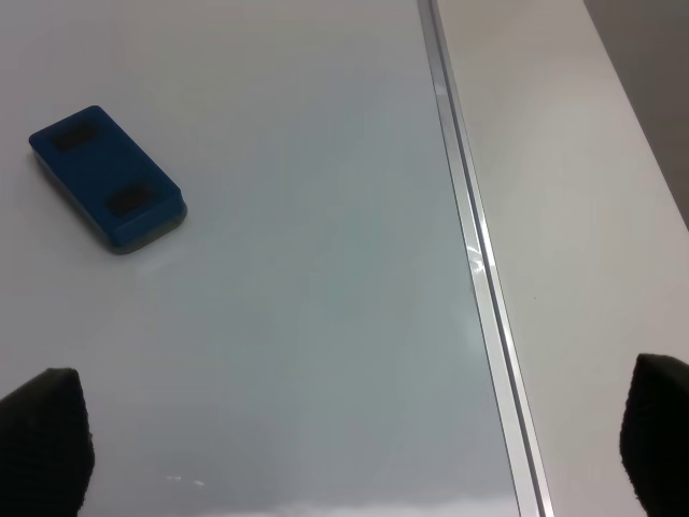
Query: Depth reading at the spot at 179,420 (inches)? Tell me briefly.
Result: Estimated at 14.1 in.
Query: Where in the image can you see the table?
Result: 581,215
